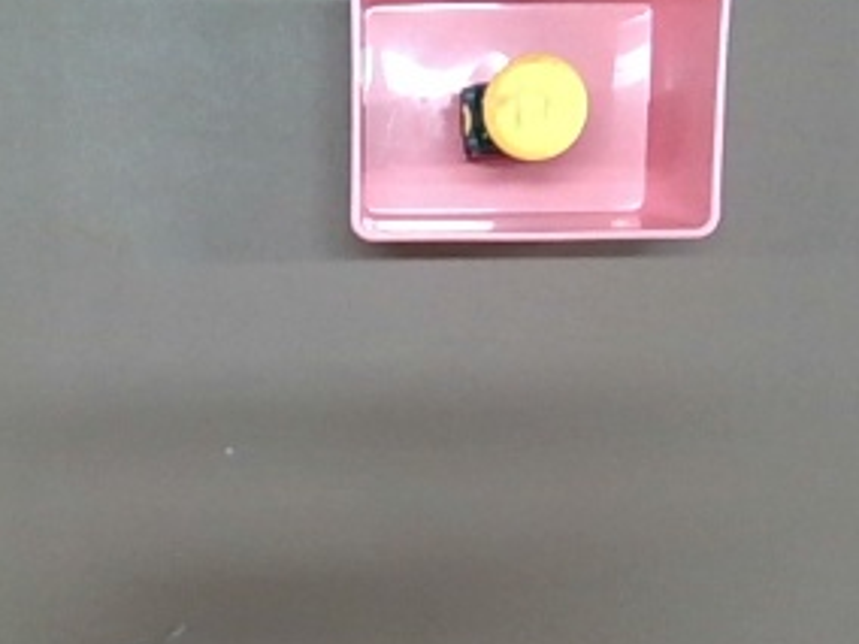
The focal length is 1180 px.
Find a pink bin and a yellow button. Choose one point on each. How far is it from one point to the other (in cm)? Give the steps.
Pink bin: at (636, 13), depth ~ 50.9 cm
Yellow button: at (536, 98), depth ~ 43.8 cm
Gap in the image plane ~ 8.3 cm
Depth gap = 50.9 - 43.8 = 7.1 cm
Total distance = sqrt(gap in the image plane**2 + depth gap**2) = sqrt(8.3**2 + 7.1**2) = 10.9 cm
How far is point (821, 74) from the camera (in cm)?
51.6
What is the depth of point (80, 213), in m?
0.53
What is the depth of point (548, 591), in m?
0.56
